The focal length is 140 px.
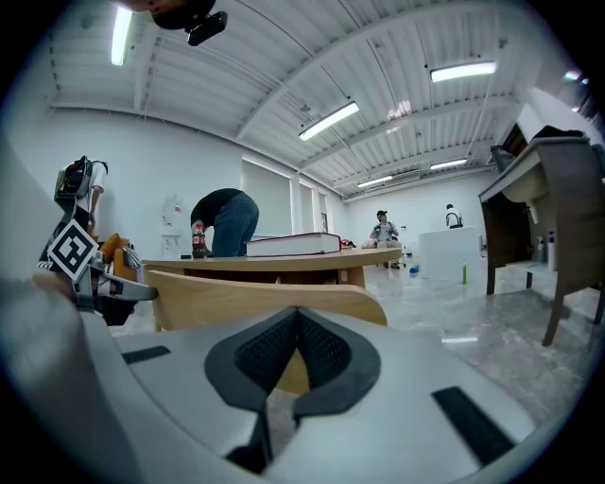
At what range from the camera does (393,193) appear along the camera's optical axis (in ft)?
15.016

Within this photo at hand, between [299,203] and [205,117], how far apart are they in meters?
2.928

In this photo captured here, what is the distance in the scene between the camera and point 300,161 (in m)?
3.725

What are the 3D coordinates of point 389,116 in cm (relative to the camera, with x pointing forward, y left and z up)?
(207.1, -181.9, 245.7)

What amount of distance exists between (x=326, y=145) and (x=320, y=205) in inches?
86.85

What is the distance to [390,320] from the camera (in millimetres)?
719

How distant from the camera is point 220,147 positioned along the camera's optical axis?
233.7cm

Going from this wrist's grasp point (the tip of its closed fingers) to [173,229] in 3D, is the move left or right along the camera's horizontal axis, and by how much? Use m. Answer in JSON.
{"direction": "left", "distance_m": 1.609}

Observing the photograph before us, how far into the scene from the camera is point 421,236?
150.7cm

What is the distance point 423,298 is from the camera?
91.6 cm

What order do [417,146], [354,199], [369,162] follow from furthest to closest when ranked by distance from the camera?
[354,199], [369,162], [417,146]

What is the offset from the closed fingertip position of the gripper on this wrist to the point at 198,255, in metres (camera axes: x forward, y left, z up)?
(0.459, 0.445, -0.024)

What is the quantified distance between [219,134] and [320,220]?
11.989ft

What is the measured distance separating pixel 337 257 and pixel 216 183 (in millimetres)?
2760

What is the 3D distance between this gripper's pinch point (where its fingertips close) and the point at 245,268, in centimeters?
12.3

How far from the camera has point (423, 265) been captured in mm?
1496

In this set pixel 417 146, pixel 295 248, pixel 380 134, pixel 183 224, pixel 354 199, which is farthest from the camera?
pixel 354 199

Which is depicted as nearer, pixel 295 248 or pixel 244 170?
pixel 295 248

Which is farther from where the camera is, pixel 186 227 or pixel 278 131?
pixel 278 131

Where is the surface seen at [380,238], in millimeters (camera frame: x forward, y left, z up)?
(2901, -1777, 0)

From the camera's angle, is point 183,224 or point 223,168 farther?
point 223,168

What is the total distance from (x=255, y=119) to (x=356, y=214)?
4.778m

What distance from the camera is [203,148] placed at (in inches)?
81.65

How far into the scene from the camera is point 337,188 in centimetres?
527.4

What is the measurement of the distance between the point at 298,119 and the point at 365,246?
3329 millimetres

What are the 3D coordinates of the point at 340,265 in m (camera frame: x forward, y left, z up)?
(0.174, -0.052, -0.033)

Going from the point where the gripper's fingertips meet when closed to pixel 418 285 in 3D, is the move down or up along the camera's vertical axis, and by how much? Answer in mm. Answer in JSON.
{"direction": "down", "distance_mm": 456}
